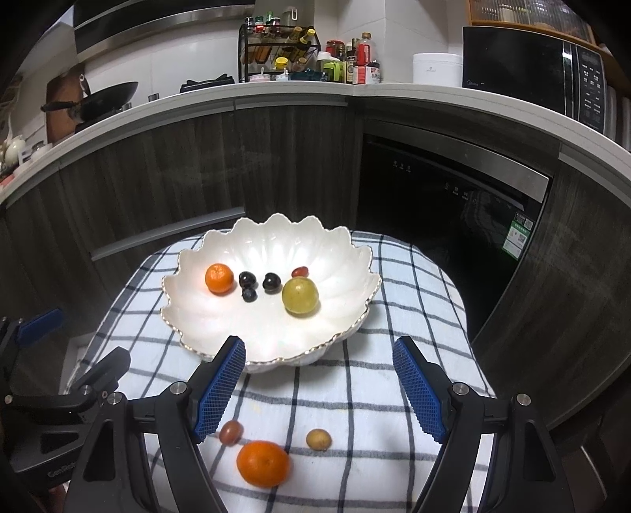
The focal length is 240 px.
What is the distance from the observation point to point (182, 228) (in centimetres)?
67.3

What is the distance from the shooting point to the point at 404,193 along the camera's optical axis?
0.632 metres

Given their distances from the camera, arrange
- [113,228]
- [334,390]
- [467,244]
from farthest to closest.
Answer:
[113,228] > [467,244] > [334,390]

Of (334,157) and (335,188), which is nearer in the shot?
(334,157)

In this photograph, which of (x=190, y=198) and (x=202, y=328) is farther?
(x=190, y=198)

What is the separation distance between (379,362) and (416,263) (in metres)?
0.213

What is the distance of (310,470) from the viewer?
0.170 m

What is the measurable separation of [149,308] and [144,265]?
132 millimetres

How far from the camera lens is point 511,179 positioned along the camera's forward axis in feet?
1.058

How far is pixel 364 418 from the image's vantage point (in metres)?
0.215

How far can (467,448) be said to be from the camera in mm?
47

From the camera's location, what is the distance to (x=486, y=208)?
40.0 centimetres

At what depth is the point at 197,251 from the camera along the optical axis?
0.349m

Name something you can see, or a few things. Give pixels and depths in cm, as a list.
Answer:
- tan fruit (318, 439): 18.2 cm
- red fruit (231, 432): 18.6 cm
- bowl (275, 364): 21.5 cm

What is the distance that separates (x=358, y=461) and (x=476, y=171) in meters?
0.530

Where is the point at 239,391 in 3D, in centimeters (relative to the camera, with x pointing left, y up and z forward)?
(8.9, -13.2, 23.7)

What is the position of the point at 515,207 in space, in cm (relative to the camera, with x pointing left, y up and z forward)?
(-36.8, 12.1, 33.5)

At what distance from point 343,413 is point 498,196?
1.517ft
